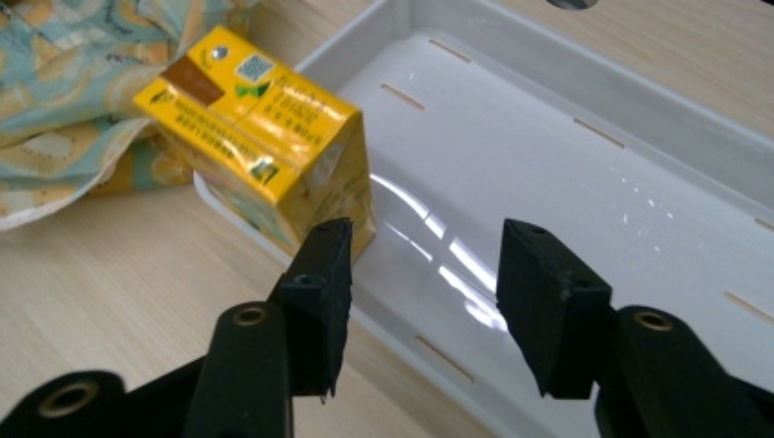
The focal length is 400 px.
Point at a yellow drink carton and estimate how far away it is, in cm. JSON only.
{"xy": [267, 134], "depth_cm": 12.2}
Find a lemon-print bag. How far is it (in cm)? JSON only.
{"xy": [86, 50], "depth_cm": 20.5}
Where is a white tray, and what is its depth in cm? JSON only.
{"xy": [519, 132], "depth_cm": 25.2}
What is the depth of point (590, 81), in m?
0.242
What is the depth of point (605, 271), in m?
0.214
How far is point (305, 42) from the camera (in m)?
0.286
